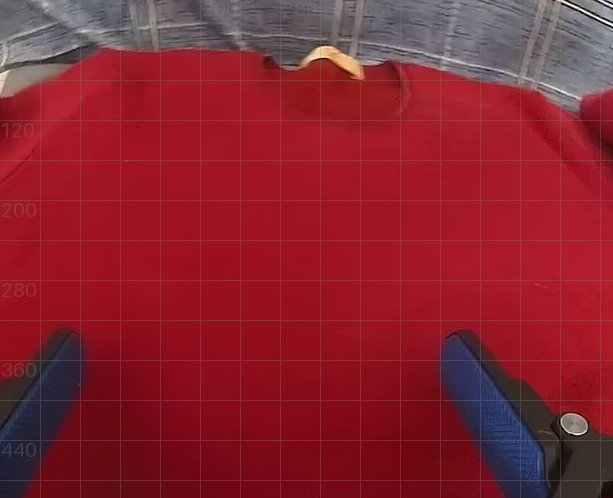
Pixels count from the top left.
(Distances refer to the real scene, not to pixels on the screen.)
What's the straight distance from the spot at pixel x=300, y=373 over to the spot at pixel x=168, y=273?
5.6cm
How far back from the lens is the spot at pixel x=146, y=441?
10.6cm
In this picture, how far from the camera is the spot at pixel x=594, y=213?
17.6cm
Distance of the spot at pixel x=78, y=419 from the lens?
10.6cm
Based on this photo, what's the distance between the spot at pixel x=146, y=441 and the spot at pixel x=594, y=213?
21.5cm
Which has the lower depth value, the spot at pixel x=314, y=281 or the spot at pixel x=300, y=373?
the spot at pixel x=300, y=373
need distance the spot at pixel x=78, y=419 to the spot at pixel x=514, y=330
14.6cm
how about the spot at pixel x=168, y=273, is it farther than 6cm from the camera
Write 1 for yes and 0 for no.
1
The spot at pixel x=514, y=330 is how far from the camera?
13.5cm
